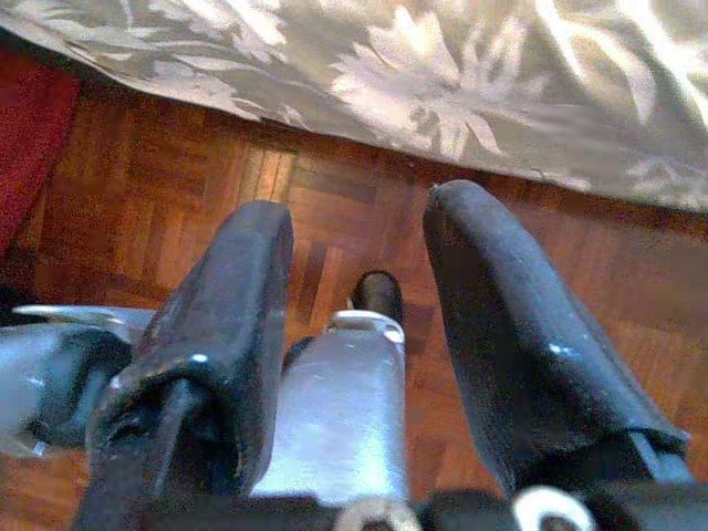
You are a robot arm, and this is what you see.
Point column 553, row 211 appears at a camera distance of 641 mm.
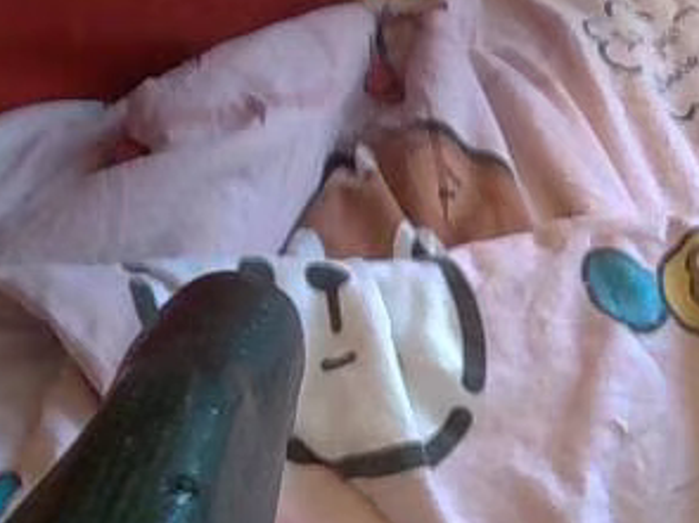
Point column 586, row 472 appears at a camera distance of 384 mm.
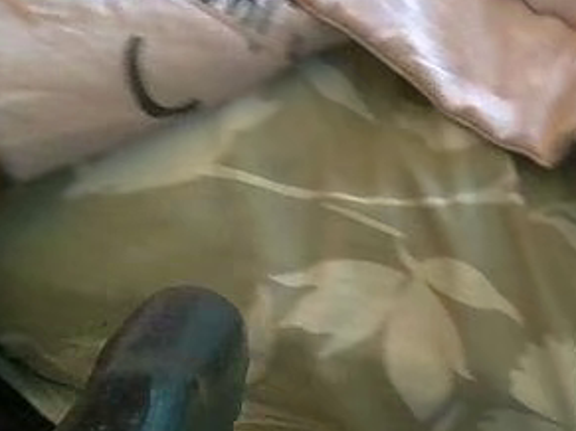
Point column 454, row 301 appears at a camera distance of 275 mm.
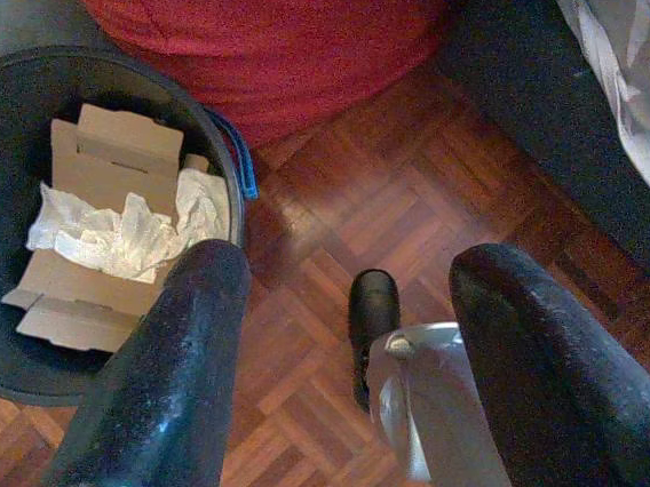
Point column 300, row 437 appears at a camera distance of 649 mm.
